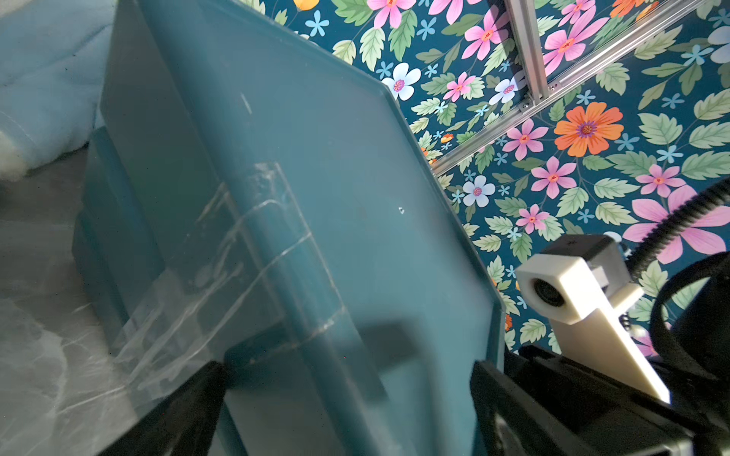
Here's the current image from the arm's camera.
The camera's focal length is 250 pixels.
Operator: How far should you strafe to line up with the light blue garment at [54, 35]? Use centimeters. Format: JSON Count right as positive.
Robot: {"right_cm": -21.4}
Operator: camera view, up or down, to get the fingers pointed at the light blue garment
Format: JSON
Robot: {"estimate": "up"}
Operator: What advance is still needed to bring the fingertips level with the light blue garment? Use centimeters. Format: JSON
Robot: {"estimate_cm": 15.9}
